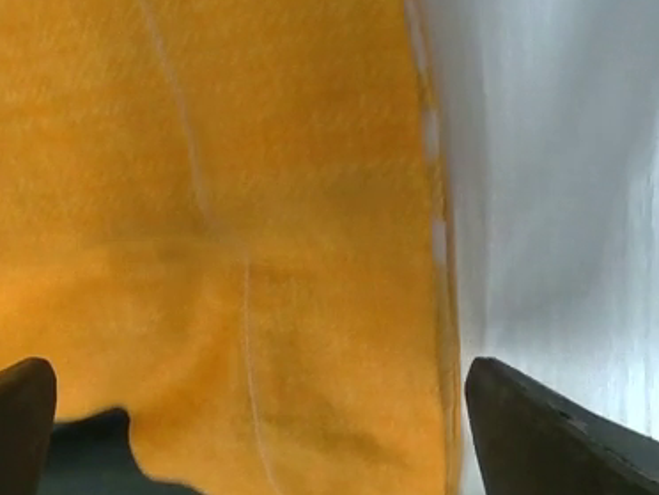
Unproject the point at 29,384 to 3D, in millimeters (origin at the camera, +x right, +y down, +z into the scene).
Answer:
(-58, 26, 128)

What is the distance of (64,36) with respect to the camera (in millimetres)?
137

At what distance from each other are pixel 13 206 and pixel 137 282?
0.116ft

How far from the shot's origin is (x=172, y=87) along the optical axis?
13.9 cm

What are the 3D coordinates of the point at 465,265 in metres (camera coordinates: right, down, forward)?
(0.028, 0.004, 0.149)

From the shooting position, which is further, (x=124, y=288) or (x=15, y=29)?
(x=124, y=288)

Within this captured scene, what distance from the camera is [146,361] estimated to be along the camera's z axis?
0.608ft

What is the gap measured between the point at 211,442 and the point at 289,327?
0.056 meters

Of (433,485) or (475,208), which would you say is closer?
(475,208)

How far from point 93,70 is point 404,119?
6.4 centimetres

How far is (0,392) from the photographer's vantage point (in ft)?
0.374

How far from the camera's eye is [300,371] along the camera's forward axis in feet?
0.566

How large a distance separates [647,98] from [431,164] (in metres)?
0.038

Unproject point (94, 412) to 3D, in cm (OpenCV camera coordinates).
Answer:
(-7.1, 5.0, 20.2)

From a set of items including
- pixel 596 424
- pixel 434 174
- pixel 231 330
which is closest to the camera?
pixel 596 424

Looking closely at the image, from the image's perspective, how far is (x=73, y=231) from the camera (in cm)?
16.5

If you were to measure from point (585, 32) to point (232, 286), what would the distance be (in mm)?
91

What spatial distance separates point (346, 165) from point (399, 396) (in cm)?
6.1

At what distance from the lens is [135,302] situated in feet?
0.569

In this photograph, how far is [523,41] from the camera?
121 millimetres

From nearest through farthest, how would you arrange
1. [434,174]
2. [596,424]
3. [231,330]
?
[596,424]
[434,174]
[231,330]

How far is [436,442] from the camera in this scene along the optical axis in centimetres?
17.5
